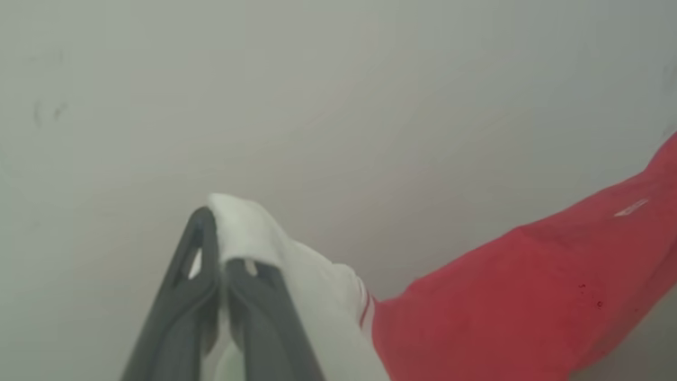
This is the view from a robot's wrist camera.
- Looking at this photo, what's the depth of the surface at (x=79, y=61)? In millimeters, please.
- Approx. 288 mm.
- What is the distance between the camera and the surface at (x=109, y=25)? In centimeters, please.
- Approx. 28.9 cm.
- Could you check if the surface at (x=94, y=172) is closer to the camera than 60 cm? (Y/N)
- Y.
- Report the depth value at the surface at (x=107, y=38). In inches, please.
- Approx. 11.5 in.
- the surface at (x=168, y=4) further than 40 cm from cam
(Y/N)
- N.
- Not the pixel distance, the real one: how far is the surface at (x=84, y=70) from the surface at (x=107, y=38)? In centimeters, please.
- Approx. 3.0 cm.
